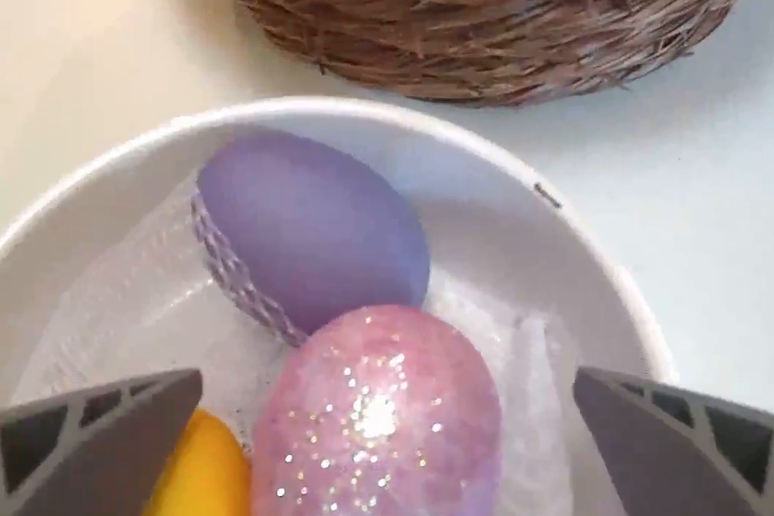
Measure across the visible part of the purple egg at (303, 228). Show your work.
Real size ≈ 4.3 cm
Edges: (206, 259), (404, 197)
Apparent size = √((404 - 206)² + (259 - 197)²) = 207 px
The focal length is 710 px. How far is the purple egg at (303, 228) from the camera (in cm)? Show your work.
Depth = focal length · real size / apparent size = 710 · 4.3 / 207 = 14.7 cm
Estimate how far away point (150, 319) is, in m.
0.16
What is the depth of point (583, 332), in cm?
13.9
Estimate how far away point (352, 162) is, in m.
0.15
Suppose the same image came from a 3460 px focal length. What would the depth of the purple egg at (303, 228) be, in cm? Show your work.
Depth = focal length · real size / apparent size = 3460 · 4.3 / 207 = 71.9 cm
